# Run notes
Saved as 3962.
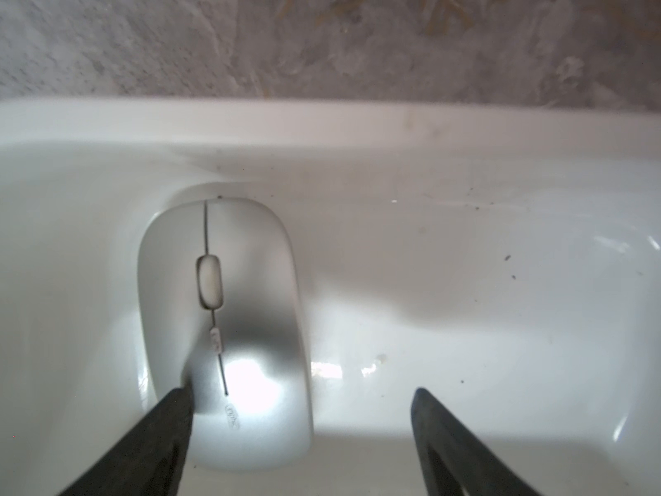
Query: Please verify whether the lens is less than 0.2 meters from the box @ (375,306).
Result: yes
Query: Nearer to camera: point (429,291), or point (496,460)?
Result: point (496,460)
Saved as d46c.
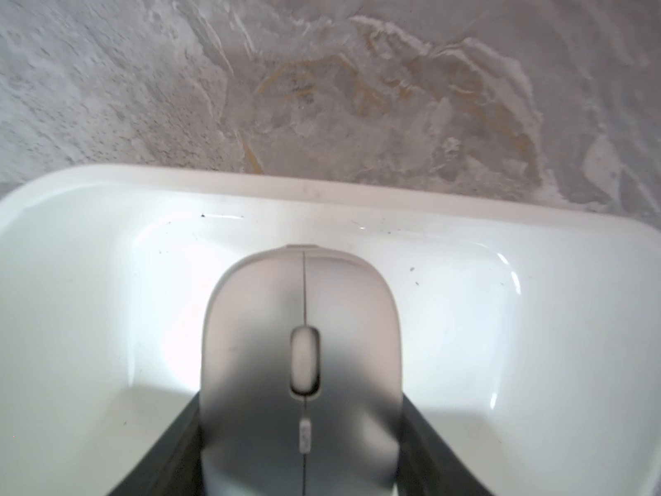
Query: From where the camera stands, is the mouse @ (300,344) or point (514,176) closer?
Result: the mouse @ (300,344)
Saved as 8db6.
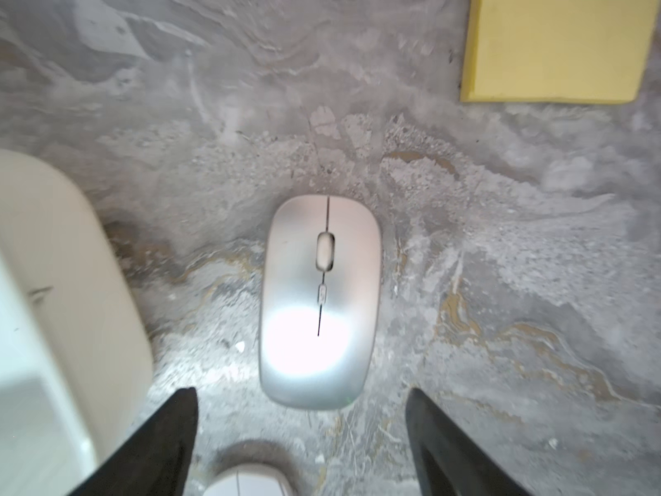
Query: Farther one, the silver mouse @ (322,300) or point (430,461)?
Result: the silver mouse @ (322,300)
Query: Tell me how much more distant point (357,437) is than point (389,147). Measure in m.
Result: around 0.034 meters
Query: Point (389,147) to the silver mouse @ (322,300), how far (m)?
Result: around 0.079 meters
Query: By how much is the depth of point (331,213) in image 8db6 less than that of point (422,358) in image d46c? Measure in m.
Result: 0.032 meters
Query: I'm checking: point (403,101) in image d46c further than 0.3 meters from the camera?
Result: no
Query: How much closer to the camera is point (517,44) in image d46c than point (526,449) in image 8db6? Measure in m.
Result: 0.043 meters
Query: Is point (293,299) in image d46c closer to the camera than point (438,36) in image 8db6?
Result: yes
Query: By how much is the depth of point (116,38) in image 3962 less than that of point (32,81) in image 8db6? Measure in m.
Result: 0.031 meters
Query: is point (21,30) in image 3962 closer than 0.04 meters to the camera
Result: no
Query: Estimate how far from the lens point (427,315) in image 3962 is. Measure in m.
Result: around 0.120 meters
